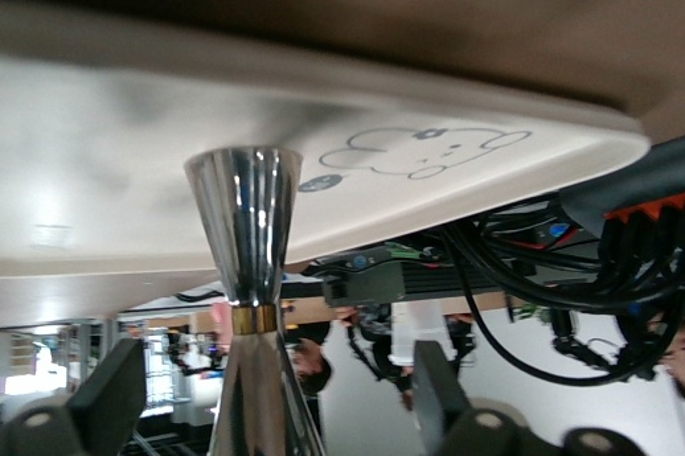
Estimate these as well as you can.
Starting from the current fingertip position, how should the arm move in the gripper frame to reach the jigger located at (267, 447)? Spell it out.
Left by zero centimetres, down by one centimetre, back by three centimetres.
